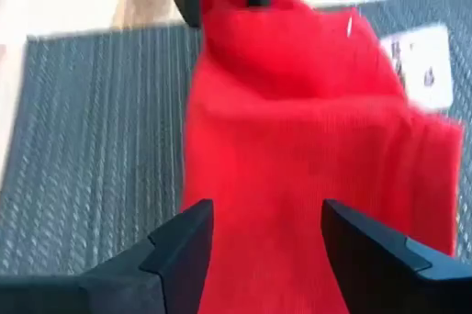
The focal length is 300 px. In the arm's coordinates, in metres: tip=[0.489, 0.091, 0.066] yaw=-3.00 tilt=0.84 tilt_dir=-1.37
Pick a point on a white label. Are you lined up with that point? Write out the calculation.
White label: at (419, 63)
Going straight down, the gripper lands at: (275, 248)
Gap right in the picture ≈ 0.111 m
Gap up in the picture ≈ 0.133 m
Picture right, in the arm's axes = (cos(yaw), sin(yaw)) = (cos(-3.00), sin(-3.00)) = (-0.990, -0.141)
Picture up, in the arm's axes = (-sin(yaw), cos(yaw)) = (0.141, -0.990)
Move = gap right × picture right + gap up × picture up = 0.111 × (-0.990, -0.141) + 0.133 × (0.141, -0.990) = (-0.091, -0.147) m
New position = tip + move = (0.489, 0.091) + (-0.091, -0.147) = (0.398, -0.056) m
Distance to move = √((-0.091)² + (-0.147)²) = 0.173 m
Lined up (within 0.02 m)? 0.173 ≥ 0.02, so no
